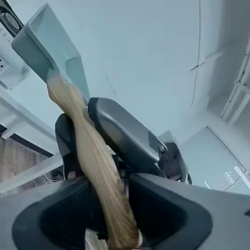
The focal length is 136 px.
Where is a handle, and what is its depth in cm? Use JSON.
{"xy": [92, 160], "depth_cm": 9.7}
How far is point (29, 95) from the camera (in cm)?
42.4
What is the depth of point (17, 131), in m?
1.185
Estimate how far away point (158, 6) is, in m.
0.897
